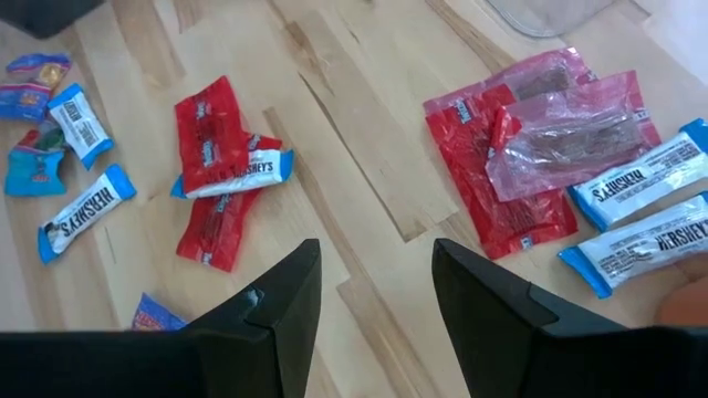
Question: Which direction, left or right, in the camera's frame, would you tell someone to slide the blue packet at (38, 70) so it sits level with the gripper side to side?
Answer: Right.

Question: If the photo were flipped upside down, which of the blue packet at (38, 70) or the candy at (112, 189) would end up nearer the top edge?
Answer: The candy.

